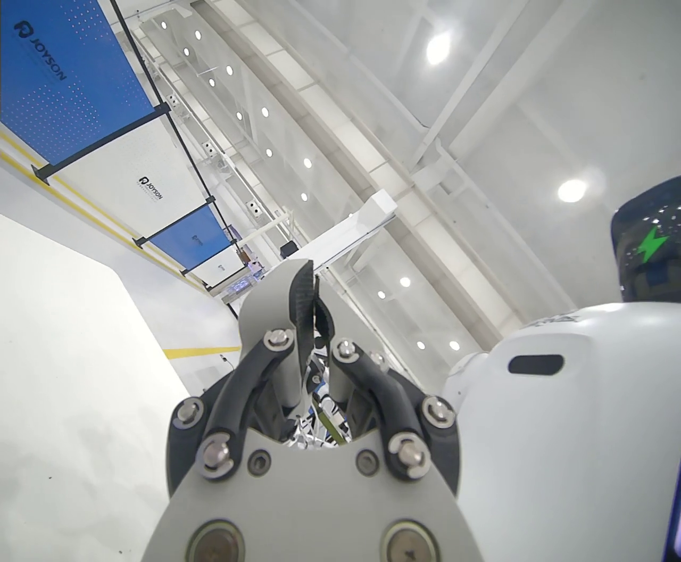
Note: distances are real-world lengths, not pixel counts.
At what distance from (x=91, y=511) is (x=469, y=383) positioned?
55.7 centimetres

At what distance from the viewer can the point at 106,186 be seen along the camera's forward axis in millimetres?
2344

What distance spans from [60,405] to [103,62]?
7.730 feet

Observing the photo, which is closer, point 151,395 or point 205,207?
point 151,395

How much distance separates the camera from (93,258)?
6.382 feet

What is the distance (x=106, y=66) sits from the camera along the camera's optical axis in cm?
156.2

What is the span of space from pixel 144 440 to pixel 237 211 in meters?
7.148

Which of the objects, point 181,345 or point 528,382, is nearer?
point 528,382

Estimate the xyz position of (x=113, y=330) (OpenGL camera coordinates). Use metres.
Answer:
(-0.433, -0.096, -0.510)

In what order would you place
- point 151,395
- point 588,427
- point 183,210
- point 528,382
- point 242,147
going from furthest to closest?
point 242,147 → point 183,210 → point 151,395 → point 528,382 → point 588,427

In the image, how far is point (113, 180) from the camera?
2.341 m

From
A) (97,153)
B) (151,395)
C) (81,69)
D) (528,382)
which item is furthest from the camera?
(97,153)

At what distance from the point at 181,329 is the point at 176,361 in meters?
0.600

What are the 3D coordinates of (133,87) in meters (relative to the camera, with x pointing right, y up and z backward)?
(-1.433, 1.498, -1.794)

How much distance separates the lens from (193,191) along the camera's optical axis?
10.462 ft

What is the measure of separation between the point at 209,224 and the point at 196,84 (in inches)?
249.18

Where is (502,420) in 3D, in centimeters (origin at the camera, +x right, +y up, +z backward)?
(18.3, -13.8, -24.8)

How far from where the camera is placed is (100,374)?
0.401 metres

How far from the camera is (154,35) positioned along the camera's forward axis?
7056 millimetres

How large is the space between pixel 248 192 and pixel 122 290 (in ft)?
23.070

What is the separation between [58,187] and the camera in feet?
6.443

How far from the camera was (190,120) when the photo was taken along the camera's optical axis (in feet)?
22.536
